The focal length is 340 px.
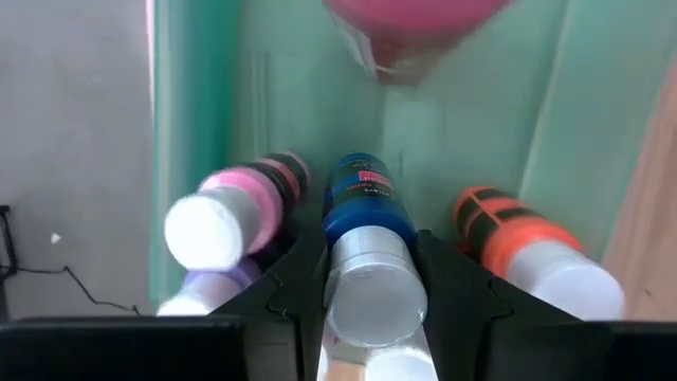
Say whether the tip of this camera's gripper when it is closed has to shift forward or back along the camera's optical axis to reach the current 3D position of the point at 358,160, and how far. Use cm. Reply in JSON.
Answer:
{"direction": "forward", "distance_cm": 4.8}

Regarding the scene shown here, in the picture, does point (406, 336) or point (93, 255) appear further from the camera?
point (93, 255)

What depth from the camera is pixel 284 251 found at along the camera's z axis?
0.565 feet

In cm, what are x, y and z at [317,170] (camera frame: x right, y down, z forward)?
(-1.3, -1.3, 19.9)

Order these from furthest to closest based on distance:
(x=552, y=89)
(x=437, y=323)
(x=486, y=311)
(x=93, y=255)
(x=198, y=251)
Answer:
(x=93, y=255) > (x=552, y=89) > (x=198, y=251) > (x=437, y=323) > (x=486, y=311)

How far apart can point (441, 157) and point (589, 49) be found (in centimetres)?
8.9

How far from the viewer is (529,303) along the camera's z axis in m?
0.06

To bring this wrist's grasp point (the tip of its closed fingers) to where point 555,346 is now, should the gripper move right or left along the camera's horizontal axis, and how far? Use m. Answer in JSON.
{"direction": "right", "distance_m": 0.018}

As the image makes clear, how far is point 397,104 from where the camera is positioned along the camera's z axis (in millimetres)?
187

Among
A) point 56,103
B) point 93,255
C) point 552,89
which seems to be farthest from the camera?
point 93,255

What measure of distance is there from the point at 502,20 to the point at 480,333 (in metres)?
0.17

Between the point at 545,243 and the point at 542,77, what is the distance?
0.352 ft

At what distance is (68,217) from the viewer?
1201 millimetres

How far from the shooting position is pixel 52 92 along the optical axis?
1101 millimetres

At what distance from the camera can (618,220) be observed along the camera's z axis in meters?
0.19

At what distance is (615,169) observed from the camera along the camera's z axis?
0.18 meters

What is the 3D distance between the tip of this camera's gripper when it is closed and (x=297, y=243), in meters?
0.03

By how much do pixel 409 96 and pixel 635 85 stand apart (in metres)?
0.11

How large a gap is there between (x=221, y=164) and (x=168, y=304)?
3.87 inches

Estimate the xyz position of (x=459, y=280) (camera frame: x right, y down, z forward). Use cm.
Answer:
(2.5, 1.9, 7.3)

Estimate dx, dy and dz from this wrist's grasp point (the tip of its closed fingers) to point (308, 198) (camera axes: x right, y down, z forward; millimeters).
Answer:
(-29, -16, 93)

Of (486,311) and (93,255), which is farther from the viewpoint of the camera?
(93,255)

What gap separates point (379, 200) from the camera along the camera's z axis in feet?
0.36

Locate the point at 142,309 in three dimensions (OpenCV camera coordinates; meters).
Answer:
(-0.735, 0.430, 1.257)

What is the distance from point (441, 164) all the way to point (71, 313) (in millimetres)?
1625

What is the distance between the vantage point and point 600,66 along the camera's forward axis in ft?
0.56

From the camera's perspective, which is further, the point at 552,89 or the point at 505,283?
the point at 552,89
